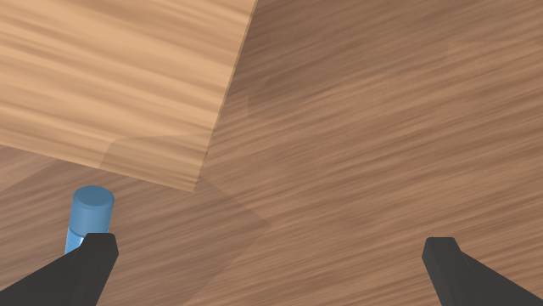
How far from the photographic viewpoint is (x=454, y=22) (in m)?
0.127

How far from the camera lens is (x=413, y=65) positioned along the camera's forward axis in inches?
5.22

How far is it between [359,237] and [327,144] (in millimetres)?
45

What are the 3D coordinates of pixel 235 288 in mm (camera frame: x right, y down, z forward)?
(-15, 56, 177)

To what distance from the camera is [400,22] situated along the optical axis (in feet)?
0.413

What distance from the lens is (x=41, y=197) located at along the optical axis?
0.488ft

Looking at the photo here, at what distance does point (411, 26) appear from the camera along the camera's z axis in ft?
0.416

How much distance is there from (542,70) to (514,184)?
44 millimetres

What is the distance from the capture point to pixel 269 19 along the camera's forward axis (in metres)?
0.123

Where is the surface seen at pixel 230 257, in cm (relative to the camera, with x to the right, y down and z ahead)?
(-1.6, 4.1, 16.8)

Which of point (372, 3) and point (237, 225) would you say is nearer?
point (372, 3)

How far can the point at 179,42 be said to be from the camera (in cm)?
7.8

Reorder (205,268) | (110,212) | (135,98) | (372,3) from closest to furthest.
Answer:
(135,98) → (372,3) → (110,212) → (205,268)

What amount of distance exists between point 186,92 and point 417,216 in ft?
0.374

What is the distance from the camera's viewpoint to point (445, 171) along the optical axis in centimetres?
15.4

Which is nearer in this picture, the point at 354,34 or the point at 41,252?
the point at 354,34

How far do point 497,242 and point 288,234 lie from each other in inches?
3.37
